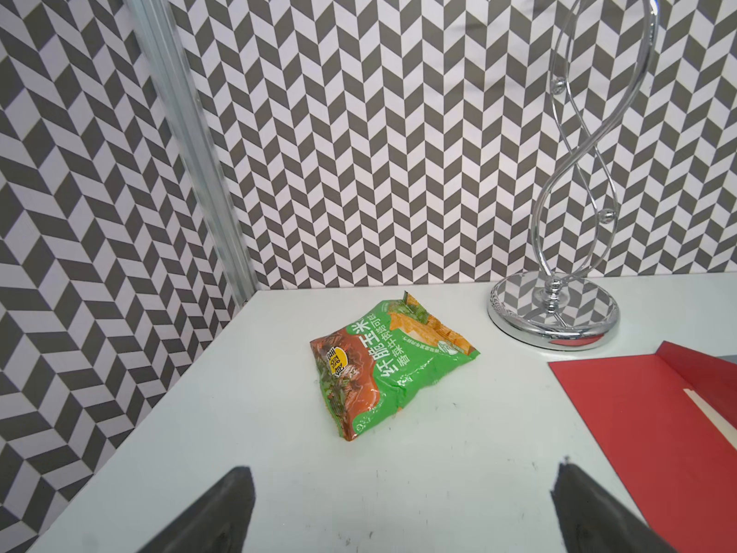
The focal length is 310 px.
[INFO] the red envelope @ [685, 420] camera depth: 0.233 m.
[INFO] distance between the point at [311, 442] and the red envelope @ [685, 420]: 0.317 m.
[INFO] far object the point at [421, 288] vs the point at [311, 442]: The point at [421, 288].
